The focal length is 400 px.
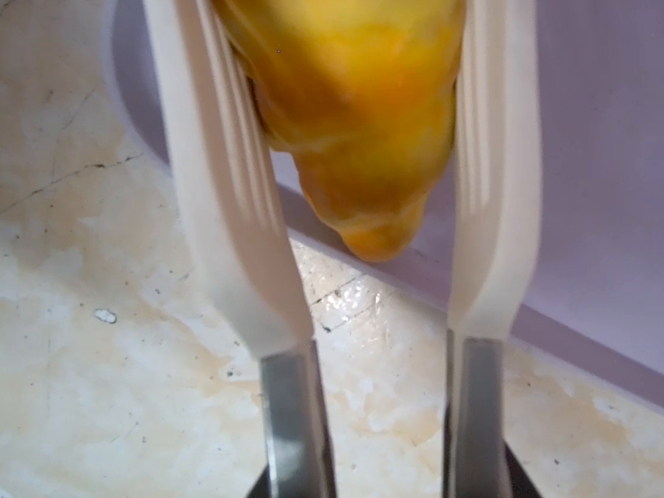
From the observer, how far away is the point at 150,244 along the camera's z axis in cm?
14.8

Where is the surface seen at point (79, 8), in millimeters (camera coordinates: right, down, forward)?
(-73, -67, 124)

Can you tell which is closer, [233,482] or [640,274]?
[640,274]

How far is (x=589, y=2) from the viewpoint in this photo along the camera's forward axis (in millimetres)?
99

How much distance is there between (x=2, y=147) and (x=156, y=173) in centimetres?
4.9

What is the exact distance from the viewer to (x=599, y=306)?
12.9 centimetres

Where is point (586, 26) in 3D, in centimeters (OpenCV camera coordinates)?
(7.3, -6.0, 10.1)

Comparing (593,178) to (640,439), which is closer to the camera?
(593,178)

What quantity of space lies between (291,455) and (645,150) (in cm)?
12.7

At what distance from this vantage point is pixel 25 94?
0.14m

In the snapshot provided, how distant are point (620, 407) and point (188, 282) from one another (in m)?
0.17

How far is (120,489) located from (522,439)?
0.17 meters

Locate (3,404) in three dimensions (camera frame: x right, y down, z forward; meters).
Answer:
(-0.128, 0.057, 0.181)

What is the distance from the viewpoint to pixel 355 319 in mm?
148

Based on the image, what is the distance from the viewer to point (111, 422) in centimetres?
17.8

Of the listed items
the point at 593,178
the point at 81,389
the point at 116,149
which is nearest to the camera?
the point at 593,178

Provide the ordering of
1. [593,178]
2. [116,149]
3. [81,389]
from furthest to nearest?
1. [81,389]
2. [116,149]
3. [593,178]

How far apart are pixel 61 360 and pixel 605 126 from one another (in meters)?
0.21

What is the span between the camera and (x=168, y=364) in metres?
0.17

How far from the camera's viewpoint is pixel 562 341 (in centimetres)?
13.1

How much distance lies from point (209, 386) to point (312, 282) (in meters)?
0.06

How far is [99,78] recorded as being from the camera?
13.1 cm
